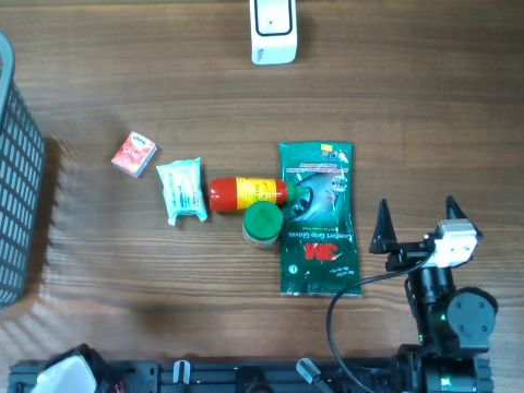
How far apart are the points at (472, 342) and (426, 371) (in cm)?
8.5
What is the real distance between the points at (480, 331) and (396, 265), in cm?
15.1
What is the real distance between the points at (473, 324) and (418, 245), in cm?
13.3
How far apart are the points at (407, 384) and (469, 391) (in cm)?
7.3
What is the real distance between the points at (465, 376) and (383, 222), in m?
0.220
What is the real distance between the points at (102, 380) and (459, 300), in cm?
49.0
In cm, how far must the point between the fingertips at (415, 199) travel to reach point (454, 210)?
5.5
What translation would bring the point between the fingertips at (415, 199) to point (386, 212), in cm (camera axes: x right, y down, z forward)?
-5.0, 1.9, -2.4
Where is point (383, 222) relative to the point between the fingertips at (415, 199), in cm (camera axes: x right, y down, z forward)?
-5.8, 3.2, -3.6
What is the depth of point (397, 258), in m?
0.679
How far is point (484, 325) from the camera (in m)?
0.579
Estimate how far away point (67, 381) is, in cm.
60.4
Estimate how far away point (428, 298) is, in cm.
66.5
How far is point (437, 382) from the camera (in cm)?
62.4
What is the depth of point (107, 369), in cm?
74.1
